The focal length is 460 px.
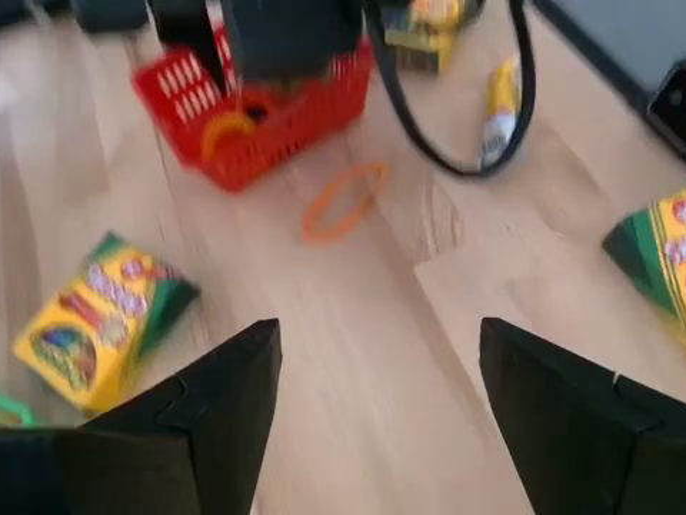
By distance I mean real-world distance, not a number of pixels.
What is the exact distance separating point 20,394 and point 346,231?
0.799 feet

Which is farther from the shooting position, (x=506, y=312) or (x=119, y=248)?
(x=119, y=248)

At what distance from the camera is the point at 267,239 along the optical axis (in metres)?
0.328

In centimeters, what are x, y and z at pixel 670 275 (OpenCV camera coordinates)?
(17.8, 1.0, 25.0)

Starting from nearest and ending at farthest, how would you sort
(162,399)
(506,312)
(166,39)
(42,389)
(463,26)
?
(162,399) < (166,39) < (506,312) < (42,389) < (463,26)

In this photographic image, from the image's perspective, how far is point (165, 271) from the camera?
0.296 metres

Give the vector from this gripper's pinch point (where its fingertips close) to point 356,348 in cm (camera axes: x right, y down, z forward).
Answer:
(-0.1, 3.6, 17.5)

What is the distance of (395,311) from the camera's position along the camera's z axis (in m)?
0.291

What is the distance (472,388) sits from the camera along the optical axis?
0.866 feet

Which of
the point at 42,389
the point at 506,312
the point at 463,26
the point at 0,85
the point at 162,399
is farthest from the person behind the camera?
the point at 0,85

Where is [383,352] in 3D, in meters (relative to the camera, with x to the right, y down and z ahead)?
(0.025, 0.058, 0.281)

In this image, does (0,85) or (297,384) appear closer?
(297,384)

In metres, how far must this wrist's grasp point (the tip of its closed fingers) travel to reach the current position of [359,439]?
0.173

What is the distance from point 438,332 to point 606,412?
0.722 feet

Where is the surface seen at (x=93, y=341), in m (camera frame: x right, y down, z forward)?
(-0.154, 0.052, 0.283)

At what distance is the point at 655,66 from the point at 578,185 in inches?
4.97

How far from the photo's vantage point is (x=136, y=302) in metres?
0.289

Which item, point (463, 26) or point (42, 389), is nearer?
point (42, 389)

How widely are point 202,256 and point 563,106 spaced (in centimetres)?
28.6

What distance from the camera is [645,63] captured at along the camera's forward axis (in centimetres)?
34.9

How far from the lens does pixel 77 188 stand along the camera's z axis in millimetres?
376

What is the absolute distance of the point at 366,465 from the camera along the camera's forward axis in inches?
10.02

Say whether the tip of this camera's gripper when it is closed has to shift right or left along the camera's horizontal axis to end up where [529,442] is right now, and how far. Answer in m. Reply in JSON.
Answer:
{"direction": "right", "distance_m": 0.024}

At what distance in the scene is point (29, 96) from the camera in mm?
435

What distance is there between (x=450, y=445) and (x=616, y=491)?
205 millimetres

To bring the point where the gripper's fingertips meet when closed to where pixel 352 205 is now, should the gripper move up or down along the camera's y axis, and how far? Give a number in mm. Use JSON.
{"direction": "up", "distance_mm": 57}
